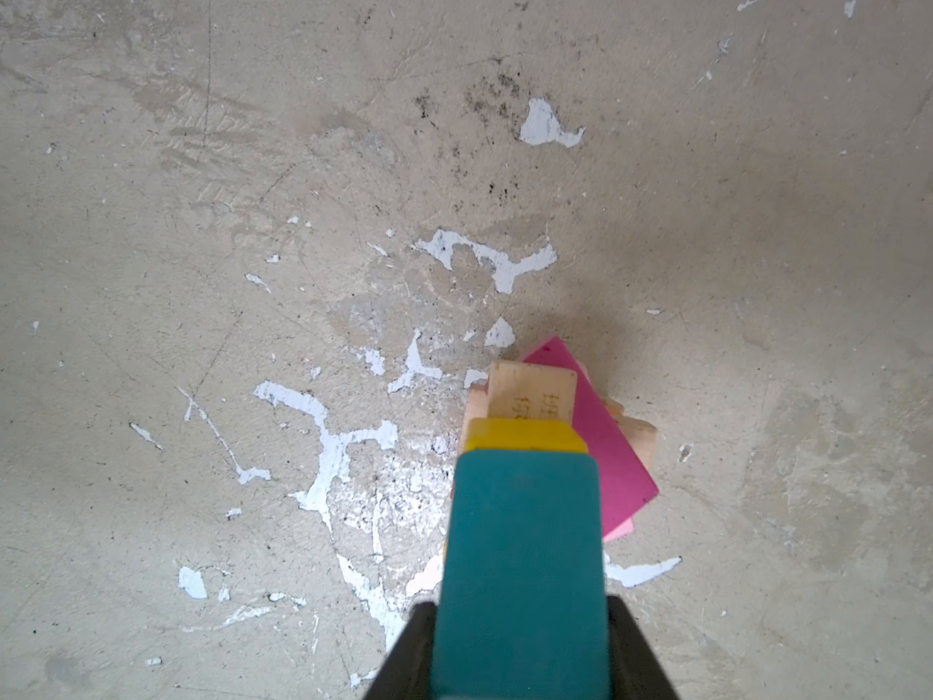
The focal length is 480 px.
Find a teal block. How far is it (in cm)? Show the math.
Location: (521, 630)
Opposite edges: (443, 584), (605, 592)
Span in the image = sqrt((605 - 443)^2 + (592 - 584)^2) = 162 px
Actual span ≈ 2.9 cm
Distance from the camera = focal length * actual span / span in the image = 480 * 2.9 / 162 = 8.6 cm
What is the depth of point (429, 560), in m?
0.244
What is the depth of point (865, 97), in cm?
24.2
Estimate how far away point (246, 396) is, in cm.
23.3
